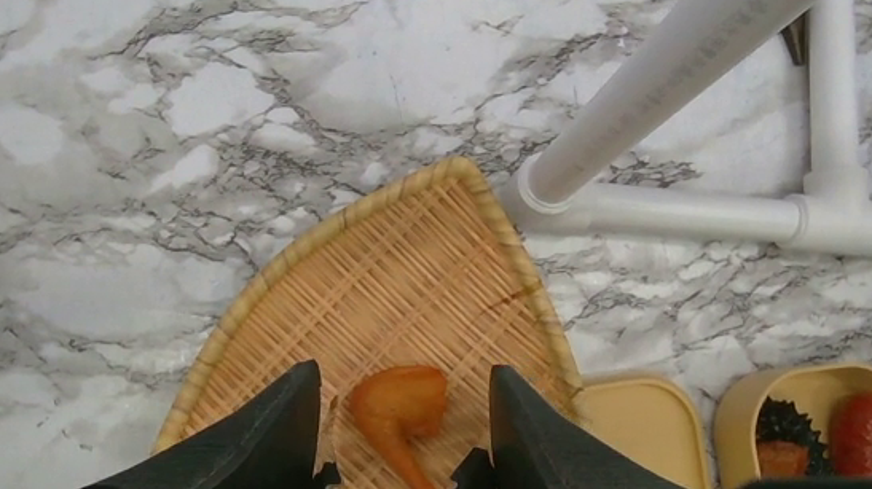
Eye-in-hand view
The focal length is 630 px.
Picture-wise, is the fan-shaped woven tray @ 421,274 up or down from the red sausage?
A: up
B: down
A
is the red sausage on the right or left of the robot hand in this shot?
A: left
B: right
B
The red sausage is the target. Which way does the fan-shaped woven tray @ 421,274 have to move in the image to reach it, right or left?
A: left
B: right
B
